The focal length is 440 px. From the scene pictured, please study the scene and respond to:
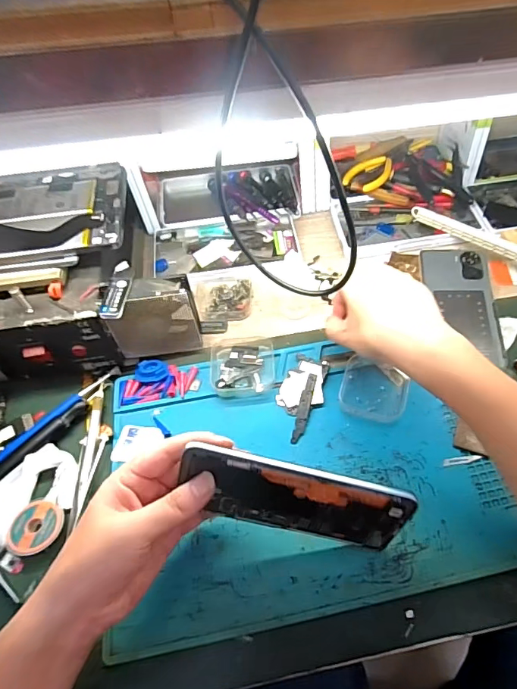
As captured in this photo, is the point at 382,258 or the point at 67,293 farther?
the point at 382,258

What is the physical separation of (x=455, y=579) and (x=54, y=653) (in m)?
0.275

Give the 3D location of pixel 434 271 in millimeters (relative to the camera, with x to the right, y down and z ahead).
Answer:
(207, -82, 498)

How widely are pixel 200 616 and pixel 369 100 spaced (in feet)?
1.275

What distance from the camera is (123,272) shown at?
43.8cm

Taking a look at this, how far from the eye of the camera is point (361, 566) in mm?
333

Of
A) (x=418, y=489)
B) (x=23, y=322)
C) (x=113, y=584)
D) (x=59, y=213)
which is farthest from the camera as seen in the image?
(x=59, y=213)

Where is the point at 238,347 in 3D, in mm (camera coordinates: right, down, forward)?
(-17, 6, 473)

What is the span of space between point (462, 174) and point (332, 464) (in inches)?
17.36

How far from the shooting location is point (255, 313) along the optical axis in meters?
0.513

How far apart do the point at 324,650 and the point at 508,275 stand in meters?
0.442

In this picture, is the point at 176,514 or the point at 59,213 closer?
the point at 176,514

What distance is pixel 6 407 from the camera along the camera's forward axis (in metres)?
0.470

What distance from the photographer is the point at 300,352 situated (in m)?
0.462

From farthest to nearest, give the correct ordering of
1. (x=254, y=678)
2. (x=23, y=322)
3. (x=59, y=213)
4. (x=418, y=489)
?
(x=59, y=213)
(x=23, y=322)
(x=418, y=489)
(x=254, y=678)

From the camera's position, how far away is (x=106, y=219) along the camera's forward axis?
45.4 cm

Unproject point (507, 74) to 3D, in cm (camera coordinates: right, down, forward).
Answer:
(16.4, -17.4, 28.2)

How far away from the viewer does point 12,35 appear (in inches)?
10.16

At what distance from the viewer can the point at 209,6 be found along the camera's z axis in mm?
251

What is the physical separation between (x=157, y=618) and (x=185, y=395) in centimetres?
19.4

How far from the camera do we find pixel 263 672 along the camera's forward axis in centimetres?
30.8

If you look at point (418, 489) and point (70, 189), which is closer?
point (418, 489)

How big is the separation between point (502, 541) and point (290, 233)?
16.38 inches
